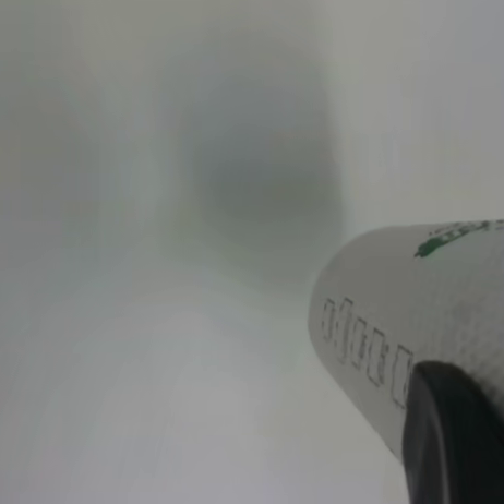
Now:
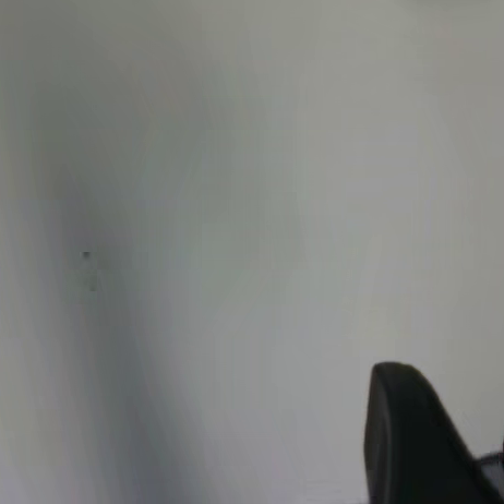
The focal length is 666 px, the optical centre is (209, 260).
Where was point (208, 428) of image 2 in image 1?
out of view
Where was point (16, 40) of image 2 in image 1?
out of view
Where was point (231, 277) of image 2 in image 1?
out of view
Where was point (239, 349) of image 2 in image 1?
out of view
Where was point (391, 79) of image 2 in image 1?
[228, 454]
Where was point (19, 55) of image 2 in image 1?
out of view
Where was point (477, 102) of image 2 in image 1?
[332, 475]
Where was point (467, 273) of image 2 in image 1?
out of view
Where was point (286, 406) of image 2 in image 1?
out of view
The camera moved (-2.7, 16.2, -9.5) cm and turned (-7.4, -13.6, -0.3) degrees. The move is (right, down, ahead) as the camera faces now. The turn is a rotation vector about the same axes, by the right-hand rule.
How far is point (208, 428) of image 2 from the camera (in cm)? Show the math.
Match in image 1: out of view, so can't triangulate
Depth by eye ≈ 47.7 cm
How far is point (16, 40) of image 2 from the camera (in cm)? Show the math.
Match in image 1: out of view, so can't triangulate
Depth by eye ≈ 40.4 cm
